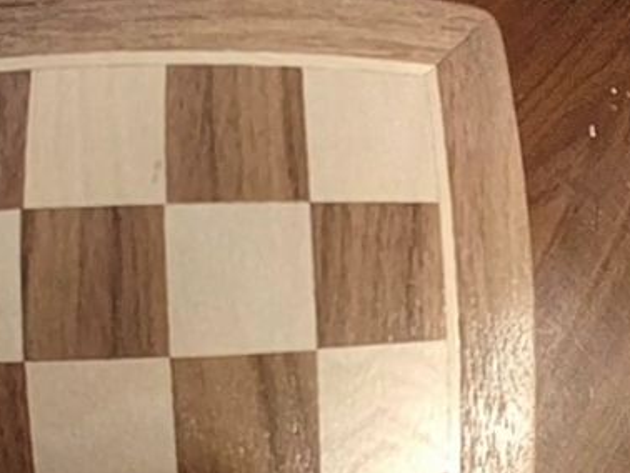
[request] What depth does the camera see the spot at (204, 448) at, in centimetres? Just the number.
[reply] 10.5
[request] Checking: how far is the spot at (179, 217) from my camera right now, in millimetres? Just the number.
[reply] 110
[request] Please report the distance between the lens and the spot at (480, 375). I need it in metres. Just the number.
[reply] 0.122
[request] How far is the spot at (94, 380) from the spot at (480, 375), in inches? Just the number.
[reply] 3.3
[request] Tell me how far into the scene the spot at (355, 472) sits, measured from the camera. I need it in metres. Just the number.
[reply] 0.112
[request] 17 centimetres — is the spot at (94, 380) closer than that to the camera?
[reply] Yes
